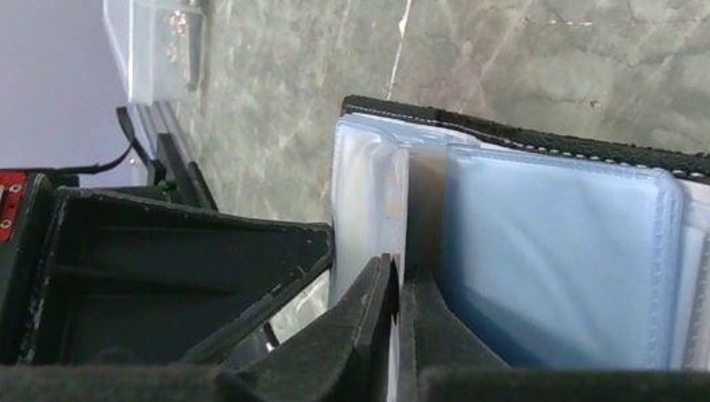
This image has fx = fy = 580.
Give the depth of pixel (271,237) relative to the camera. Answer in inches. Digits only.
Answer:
7.5
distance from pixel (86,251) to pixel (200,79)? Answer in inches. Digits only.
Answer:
10.4
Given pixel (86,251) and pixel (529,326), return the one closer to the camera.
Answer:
pixel (529,326)
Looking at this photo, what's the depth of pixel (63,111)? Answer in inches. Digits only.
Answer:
26.8
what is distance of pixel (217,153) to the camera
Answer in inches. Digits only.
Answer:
15.3
